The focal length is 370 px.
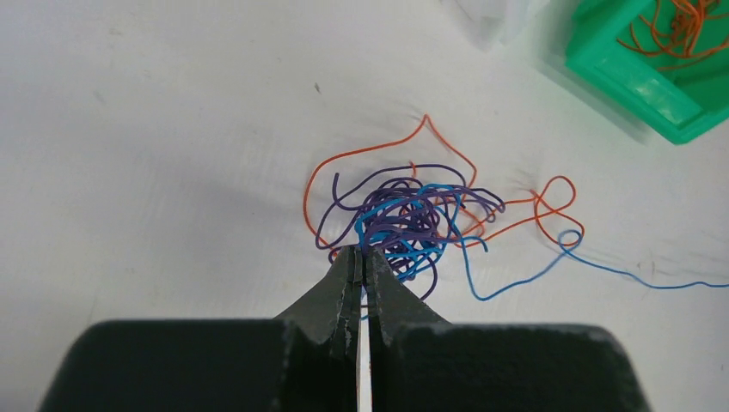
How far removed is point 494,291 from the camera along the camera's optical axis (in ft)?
0.933

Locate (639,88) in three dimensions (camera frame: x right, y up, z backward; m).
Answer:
(0.194, 0.087, -0.266)

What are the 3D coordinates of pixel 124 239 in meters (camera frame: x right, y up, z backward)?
(-0.150, -0.018, -0.226)

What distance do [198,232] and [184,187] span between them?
0.029m

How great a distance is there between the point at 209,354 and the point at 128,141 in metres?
0.241

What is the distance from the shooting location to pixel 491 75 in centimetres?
28.0

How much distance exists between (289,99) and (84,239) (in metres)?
0.150

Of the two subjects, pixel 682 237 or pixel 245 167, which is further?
pixel 682 237

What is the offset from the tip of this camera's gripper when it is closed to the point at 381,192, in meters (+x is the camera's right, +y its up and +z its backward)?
(0.009, 0.030, -0.106)

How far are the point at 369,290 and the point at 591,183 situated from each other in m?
0.276

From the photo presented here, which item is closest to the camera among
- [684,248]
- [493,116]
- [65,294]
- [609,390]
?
[609,390]

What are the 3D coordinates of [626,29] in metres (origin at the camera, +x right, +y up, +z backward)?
(0.212, 0.149, -0.305)

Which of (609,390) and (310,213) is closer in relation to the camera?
(609,390)

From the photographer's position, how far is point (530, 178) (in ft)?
0.950

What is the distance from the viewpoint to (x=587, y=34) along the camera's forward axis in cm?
26.0

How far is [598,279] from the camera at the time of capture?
1.006 ft

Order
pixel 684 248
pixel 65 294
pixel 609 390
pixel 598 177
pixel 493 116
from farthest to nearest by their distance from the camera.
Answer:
pixel 684 248 → pixel 598 177 → pixel 493 116 → pixel 65 294 → pixel 609 390

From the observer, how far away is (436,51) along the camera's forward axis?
0.269 meters

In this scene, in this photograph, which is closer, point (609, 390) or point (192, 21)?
point (609, 390)

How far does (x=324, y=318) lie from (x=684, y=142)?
0.334 metres

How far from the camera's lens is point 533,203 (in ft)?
0.953

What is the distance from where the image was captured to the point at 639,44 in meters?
0.308

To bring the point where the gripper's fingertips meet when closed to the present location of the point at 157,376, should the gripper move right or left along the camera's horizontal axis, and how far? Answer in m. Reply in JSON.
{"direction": "left", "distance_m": 0.016}

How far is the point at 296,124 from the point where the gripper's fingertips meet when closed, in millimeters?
133

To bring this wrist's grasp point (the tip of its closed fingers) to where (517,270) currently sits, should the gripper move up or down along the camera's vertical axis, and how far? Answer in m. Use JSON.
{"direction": "down", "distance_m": 0.029}

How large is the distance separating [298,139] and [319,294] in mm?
173

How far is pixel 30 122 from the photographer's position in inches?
8.41
